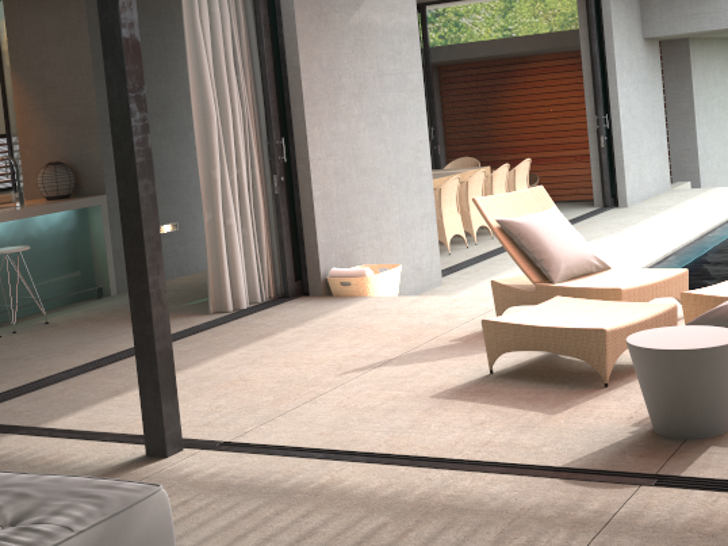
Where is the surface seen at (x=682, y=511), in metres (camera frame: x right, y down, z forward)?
(1.08, 0.81, 4.21)

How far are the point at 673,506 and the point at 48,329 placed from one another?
19.7 feet

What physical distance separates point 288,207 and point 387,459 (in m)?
4.78

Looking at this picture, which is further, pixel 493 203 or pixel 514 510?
pixel 493 203

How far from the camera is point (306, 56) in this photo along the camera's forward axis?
31.0 feet

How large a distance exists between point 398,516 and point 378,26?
22.4 feet

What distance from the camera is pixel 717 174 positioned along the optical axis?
21.5 m

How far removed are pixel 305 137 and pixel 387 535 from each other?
5.63 m

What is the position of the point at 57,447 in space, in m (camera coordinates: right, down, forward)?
(-1.46, 0.83, 5.74)

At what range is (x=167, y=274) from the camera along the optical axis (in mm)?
11308

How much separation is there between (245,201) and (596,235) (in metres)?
6.06

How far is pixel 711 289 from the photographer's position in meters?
6.83

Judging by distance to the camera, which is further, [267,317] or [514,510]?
[267,317]

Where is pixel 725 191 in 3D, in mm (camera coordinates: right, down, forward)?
(5272, -1197, 17628)

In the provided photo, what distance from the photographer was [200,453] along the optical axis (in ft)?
17.8

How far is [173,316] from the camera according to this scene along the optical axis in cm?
921

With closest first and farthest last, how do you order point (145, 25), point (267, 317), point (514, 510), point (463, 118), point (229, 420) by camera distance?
point (514, 510) < point (229, 420) < point (267, 317) < point (145, 25) < point (463, 118)

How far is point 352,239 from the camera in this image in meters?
10.1

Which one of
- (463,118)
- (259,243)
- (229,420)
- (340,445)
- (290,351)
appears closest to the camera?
(340,445)

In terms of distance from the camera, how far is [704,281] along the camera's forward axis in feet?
34.5

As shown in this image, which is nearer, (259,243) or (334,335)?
(334,335)

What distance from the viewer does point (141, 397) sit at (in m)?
5.42

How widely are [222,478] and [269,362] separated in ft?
7.58
